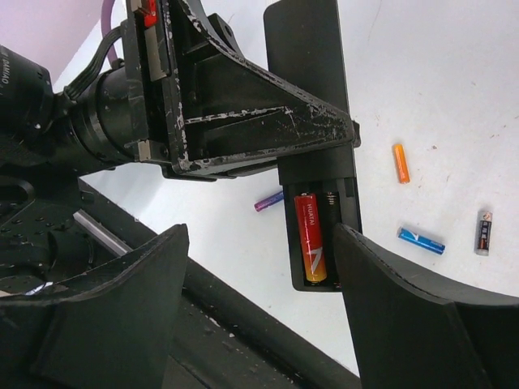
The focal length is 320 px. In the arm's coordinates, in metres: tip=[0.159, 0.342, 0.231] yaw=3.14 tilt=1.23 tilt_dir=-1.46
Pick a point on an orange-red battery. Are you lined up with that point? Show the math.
Orange-red battery: at (310, 237)
Going straight down, the gripper lands at: (323, 271)
Error right in the image ≈ 0.022 m (measured in the arm's xy plane; from this camera angle, the point appears left of the landing spot)
Error up in the image ≈ -0.001 m
Image right, in the arm's axes = (cos(yaw), sin(yaw)) = (cos(3.14), sin(3.14)) = (-1.000, 0.002)
Image up, in the arm's axes = (-sin(yaw), cos(yaw)) = (-0.002, -1.000)
Move = error right × image right + error up × image up = 0.022 × (-1.000, 0.002) + (-0.001) × (-0.002, -1.000) = (-0.022, 0.001) m
New position = tip + move = (0.159, 0.342) + (-0.022, 0.001) = (0.137, 0.343) m
Distance to move = √((-0.022)² + 0.001²) = 0.022 m
Lined up (within 0.02 m)? 0.022 ≥ 0.02, so no
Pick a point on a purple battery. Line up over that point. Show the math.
Purple battery: at (276, 198)
Going straight down, the gripper lands at: (323, 271)
Error right in the image ≈ -0.047 m
Error up in the image ≈ 0.084 m
Image right, in the arm's axes = (cos(yaw), sin(yaw)) = (cos(3.14), sin(3.14)) = (-1.000, 0.002)
Image up, in the arm's axes = (-sin(yaw), cos(yaw)) = (-0.002, -1.000)
Move = error right × image right + error up × image up = -0.047 × (-1.000, 0.002) + 0.084 × (-0.002, -1.000) = (0.047, -0.084) m
New position = tip + move = (0.159, 0.342) + (0.047, -0.084) = (0.206, 0.258) m
Distance to move = √(0.047² + (-0.084)²) = 0.096 m
Already lined up (within 0.02 m)? 0.096 ≥ 0.02, so no
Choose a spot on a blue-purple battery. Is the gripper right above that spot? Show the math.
Blue-purple battery: at (408, 235)
Going straight down, the gripper lands at: (323, 271)
Error right in the image ≈ 0.089 m
Error up in the image ≈ 0.032 m
Image right, in the arm's axes = (cos(yaw), sin(yaw)) = (cos(3.14), sin(3.14)) = (-1.000, 0.002)
Image up, in the arm's axes = (-sin(yaw), cos(yaw)) = (-0.002, -1.000)
Move = error right × image right + error up × image up = 0.089 × (-1.000, 0.002) + 0.032 × (-0.002, -1.000) = (-0.089, -0.032) m
New position = tip + move = (0.159, 0.342) + (-0.089, -0.032) = (0.070, 0.310) m
Distance to move = √((-0.089)² + (-0.032)²) = 0.095 m
Lined up (within 0.02 m)? 0.095 ≥ 0.02, so no
